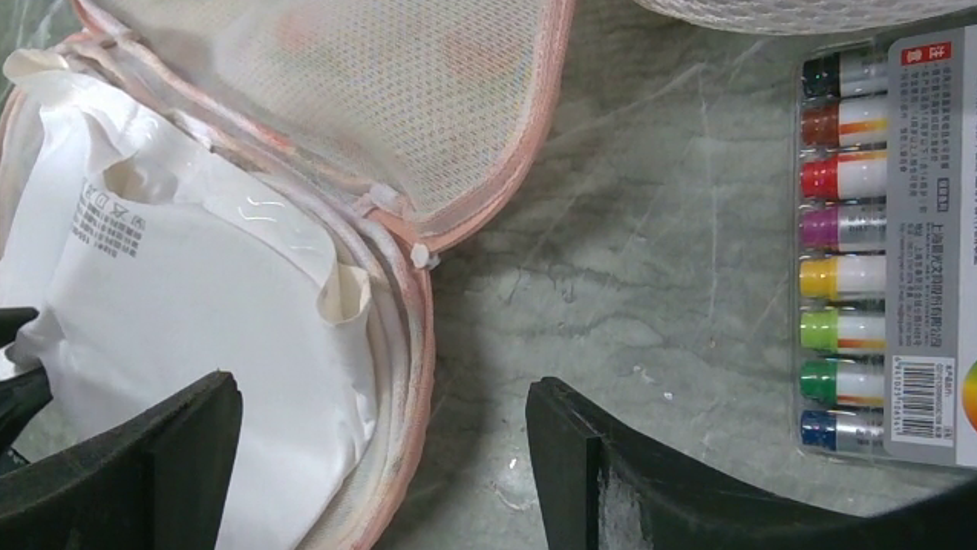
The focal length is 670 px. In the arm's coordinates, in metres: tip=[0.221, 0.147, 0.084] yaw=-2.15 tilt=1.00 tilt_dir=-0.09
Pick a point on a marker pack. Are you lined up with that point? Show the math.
Marker pack: pixel (922, 108)
Where the gripper would land if lowered straight down: (535, 356)
Gap right in the picture ≈ 0.098 m
Gap up in the picture ≈ 0.062 m
Picture right, in the arm's axes = (cos(yaw), sin(yaw)) = (cos(-2.15), sin(-2.15)) = (-0.547, -0.837)
Picture up, in the arm's axes = (-sin(yaw), cos(yaw)) = (0.837, -0.547)
Move = gap right × picture right + gap up × picture up = 0.098 × (-0.547, -0.837) + 0.062 × (0.837, -0.547) = (-0.002, -0.116) m
New position = tip + move = (0.221, 0.147) + (-0.002, -0.116) = (0.219, 0.031) m
Distance to move = √((-0.002)² + (-0.116)²) = 0.116 m
Lined up (within 0.02 m)? 0.116 ≥ 0.02, so no
